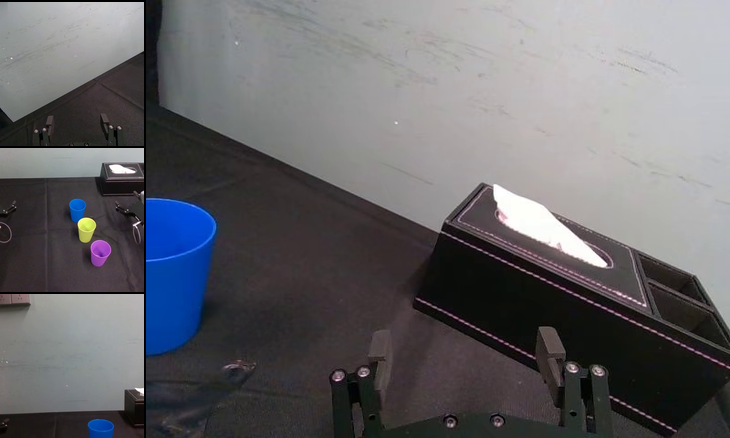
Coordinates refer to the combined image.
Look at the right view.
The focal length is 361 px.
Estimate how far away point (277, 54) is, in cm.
74.2
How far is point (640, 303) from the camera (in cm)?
26.9
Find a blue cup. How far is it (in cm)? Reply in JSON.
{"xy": [173, 275], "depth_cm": 19.1}
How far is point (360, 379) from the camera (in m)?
0.148
